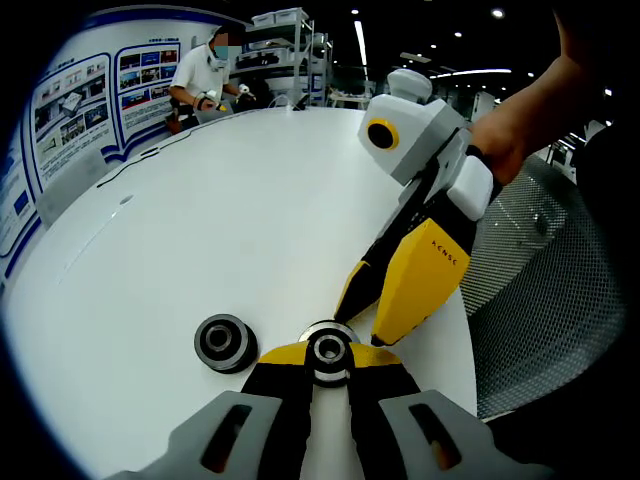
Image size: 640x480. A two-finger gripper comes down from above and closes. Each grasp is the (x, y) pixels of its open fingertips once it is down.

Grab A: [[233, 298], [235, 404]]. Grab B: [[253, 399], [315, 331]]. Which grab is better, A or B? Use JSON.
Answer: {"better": "A", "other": "misses"}

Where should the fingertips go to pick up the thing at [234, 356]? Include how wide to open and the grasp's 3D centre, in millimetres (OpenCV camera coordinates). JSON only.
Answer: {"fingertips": [[197, 374], [258, 317]], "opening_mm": 67, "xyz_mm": [-69, 73, 128]}

